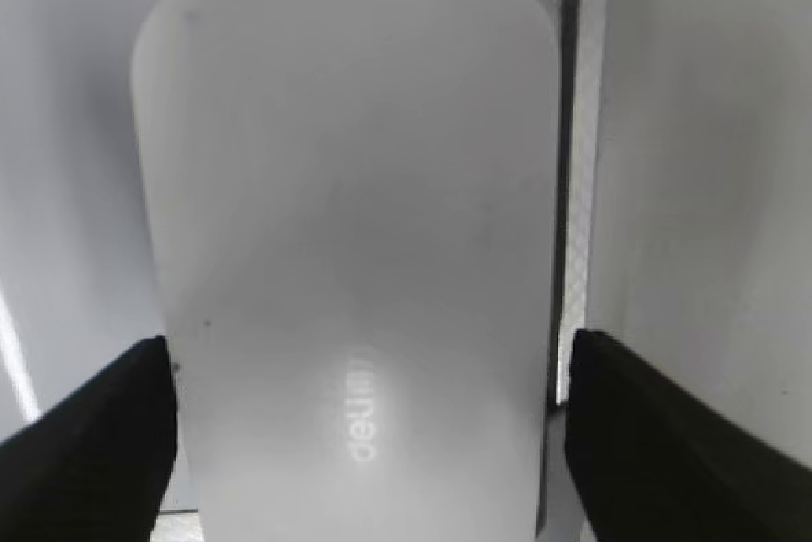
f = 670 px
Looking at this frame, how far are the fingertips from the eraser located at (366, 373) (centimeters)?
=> 0.8
